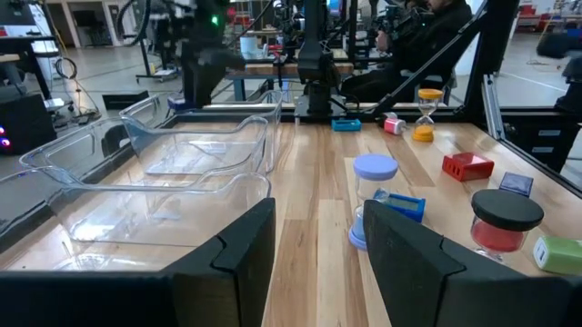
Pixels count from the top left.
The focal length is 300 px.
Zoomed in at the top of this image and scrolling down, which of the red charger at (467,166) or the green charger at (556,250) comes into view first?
The red charger

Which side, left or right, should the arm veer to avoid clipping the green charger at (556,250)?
Left

